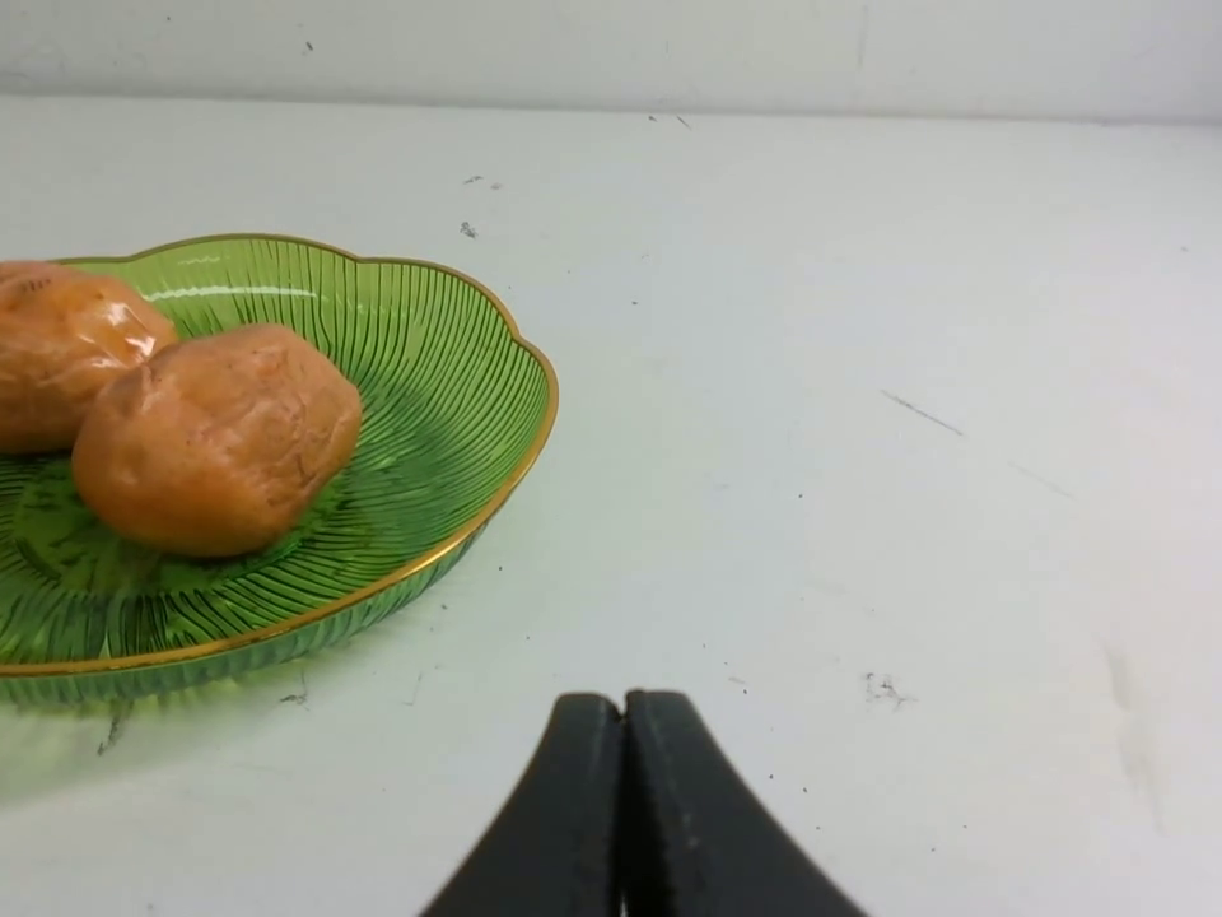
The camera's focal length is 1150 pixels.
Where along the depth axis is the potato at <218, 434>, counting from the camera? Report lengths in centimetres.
32.7cm
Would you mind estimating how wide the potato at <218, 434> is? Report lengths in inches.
3.2in
